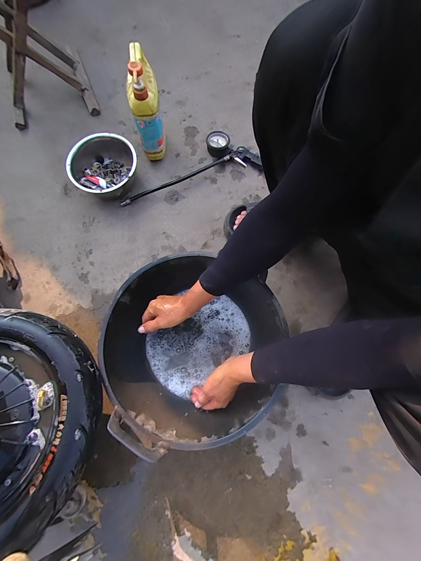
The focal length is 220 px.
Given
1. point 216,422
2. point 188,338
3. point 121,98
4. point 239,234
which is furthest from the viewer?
point 121,98

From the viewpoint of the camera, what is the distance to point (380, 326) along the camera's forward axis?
272 millimetres

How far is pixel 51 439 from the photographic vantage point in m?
0.35

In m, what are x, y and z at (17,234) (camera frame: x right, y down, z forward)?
(-0.540, -0.130, 0.626)

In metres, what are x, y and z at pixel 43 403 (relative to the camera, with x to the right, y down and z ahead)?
(-0.273, 0.200, 0.364)

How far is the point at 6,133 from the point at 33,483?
0.90 meters

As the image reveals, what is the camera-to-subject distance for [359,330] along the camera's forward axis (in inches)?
11.49

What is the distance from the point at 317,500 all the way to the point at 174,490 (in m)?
0.33

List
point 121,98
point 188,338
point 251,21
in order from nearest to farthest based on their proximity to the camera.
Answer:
point 188,338, point 121,98, point 251,21

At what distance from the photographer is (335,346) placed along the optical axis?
30.0 centimetres

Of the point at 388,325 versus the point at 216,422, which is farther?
the point at 216,422

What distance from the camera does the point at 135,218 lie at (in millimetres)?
654

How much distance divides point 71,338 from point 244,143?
0.74 m

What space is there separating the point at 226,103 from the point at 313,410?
1.00 meters

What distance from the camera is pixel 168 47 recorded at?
2.806ft

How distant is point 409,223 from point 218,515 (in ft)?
2.20

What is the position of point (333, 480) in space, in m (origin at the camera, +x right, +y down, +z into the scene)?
(0.282, 0.462, 0.514)

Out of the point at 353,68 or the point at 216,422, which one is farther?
the point at 216,422

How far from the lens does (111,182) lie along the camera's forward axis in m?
0.63

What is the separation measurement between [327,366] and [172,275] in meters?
0.36

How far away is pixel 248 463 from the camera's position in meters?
0.52

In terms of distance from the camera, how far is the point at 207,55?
83.0 cm

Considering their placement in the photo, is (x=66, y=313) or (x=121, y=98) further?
(x=121, y=98)
